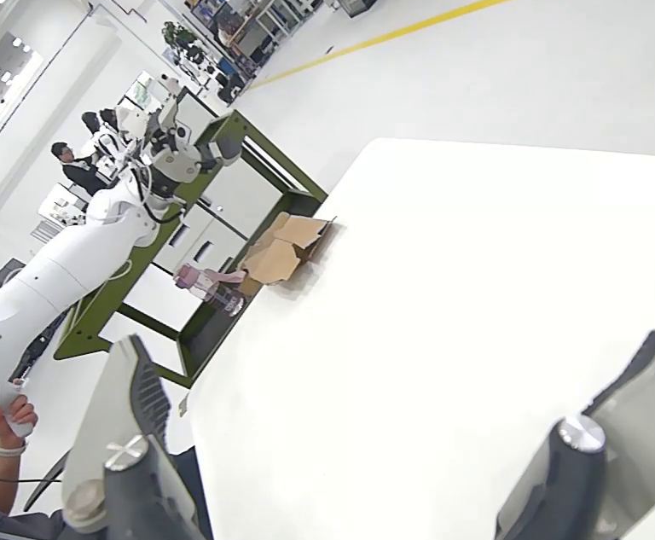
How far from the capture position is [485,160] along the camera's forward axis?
0.49 m

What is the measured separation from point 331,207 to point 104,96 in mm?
6843

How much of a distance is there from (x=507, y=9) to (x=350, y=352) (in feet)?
7.51

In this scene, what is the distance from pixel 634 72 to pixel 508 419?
1.45 meters

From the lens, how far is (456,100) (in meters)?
1.91

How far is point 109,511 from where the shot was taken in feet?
0.23

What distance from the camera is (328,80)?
3.50m

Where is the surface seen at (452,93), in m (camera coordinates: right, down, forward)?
(0.598, -0.871, 1.970)

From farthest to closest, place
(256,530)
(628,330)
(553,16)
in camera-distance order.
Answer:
(553,16), (256,530), (628,330)

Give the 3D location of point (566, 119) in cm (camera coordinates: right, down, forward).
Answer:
(80.3, -52.3, 131.5)

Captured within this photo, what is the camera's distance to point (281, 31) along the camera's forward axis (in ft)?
16.82

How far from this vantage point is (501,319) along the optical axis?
351 mm

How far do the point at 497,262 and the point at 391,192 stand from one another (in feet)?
0.85

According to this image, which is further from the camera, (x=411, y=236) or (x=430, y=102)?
(x=430, y=102)

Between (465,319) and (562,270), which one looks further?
(465,319)

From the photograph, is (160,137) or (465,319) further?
(160,137)

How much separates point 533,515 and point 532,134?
5.234ft

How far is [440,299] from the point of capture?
422mm

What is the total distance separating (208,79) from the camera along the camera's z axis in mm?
5554

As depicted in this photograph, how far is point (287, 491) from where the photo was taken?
17.21 inches

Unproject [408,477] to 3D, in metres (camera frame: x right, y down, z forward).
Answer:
(0.068, 0.179, 0.335)

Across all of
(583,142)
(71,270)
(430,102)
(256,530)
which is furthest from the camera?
(430,102)

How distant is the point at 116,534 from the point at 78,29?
7732mm
